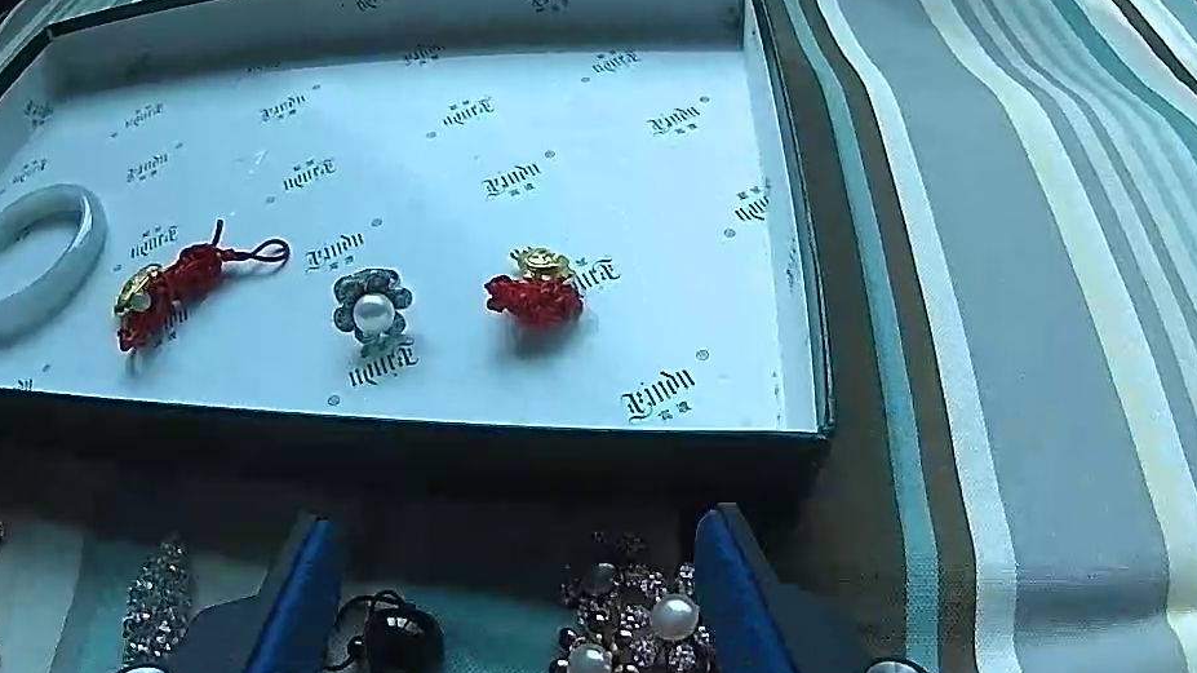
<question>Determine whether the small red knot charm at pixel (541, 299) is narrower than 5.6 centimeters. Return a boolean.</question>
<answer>True</answer>
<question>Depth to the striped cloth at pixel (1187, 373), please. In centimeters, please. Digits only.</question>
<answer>17.0</answer>
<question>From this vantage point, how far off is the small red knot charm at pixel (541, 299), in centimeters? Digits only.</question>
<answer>20.2</answer>
